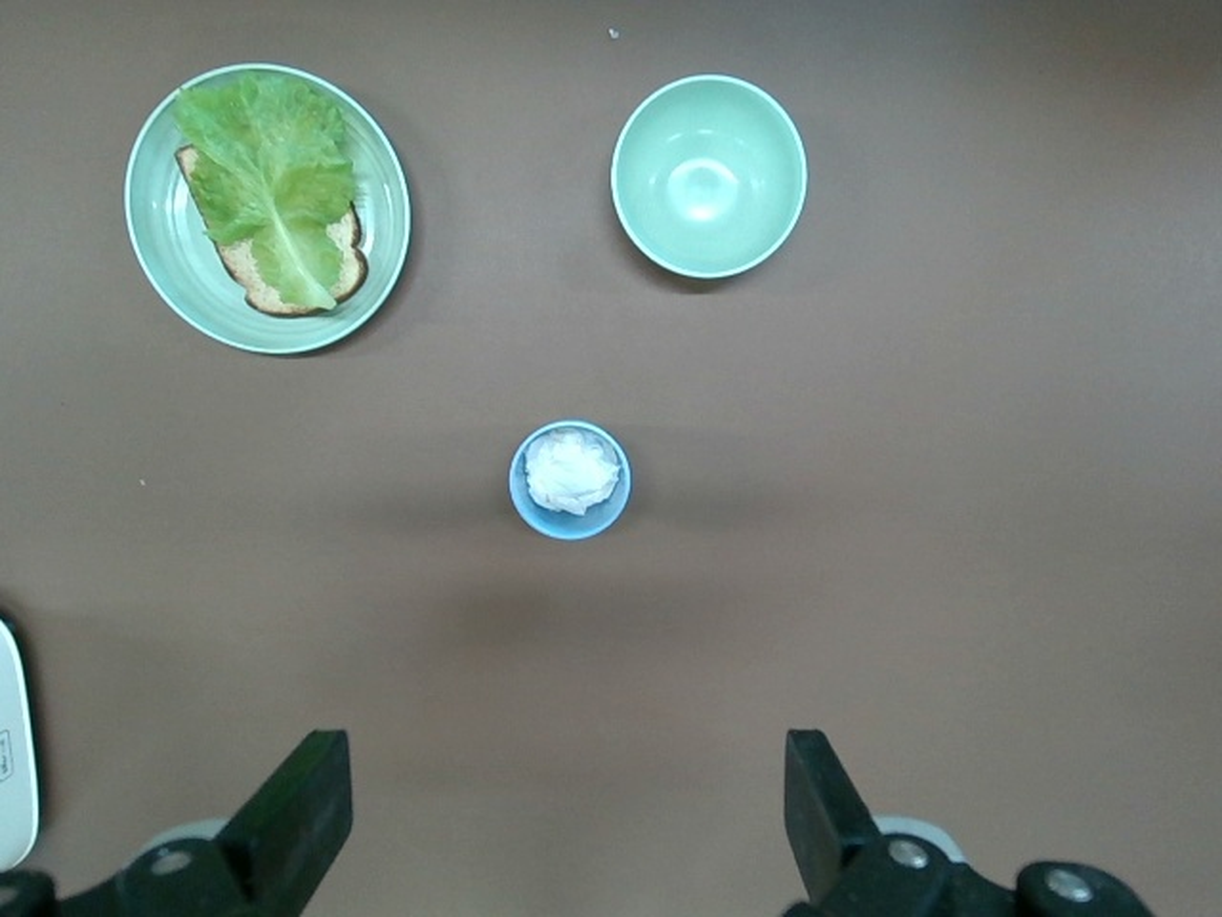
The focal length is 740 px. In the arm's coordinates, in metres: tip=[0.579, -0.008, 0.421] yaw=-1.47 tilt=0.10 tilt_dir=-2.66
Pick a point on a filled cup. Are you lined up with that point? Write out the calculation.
Filled cup: pixel (569, 476)
Going straight down, the gripper lands at: (583, 464)
Gap right in the picture ≈ -0.009 m
Gap up in the picture ≈ -0.009 m
Picture right, in the arm's axes = (cos(yaw), sin(yaw)) = (cos(-1.47), sin(-1.47)) = (0.101, -0.995)
Picture up, in the arm's axes = (-sin(yaw), cos(yaw)) = (0.995, 0.101)
Move = gap right · picture right + gap up · picture up = -0.009 · (0.101, -0.995) + (-0.009) · (0.995, 0.101) = (-0.010, 0.008) m
Target = tip + move = (0.579, -0.008) + (-0.010, 0.008) = (0.569, 0.000) m
Length of the move = √((-0.010)² + 0.008²) = 0.013 m
Lined up (within 0.02 m)? 0.013 < 0.02, so yes
